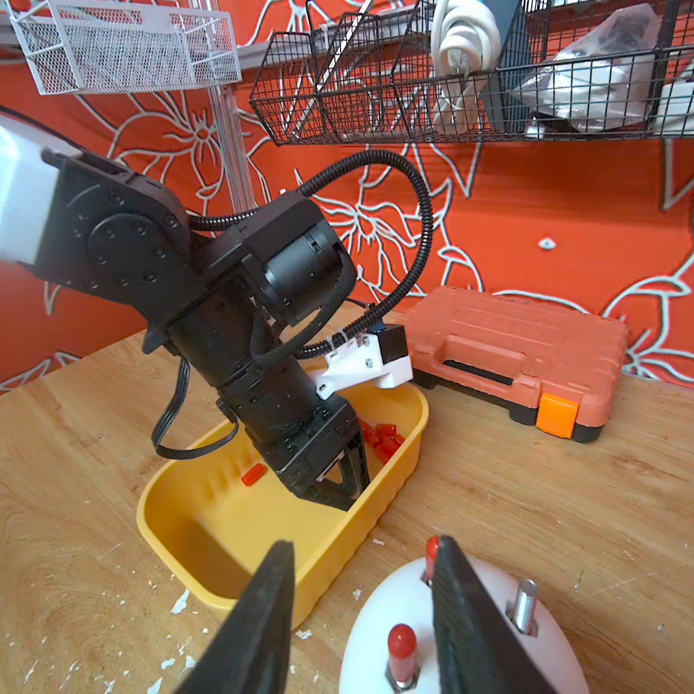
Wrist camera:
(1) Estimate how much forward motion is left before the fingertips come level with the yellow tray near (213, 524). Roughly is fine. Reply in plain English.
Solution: The along-axis distance from the fingertips to the yellow tray near (213, 524) works out to 7 in.
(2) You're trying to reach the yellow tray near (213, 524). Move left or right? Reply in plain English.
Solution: Horizontally, the yellow tray near (213, 524) is offset from the gripper to the left.
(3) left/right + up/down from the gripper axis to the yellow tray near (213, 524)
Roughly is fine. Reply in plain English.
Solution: The sideways and vertical offset from the gripper's axis to the yellow tray near (213, 524) is 6 in left and 8 in down.
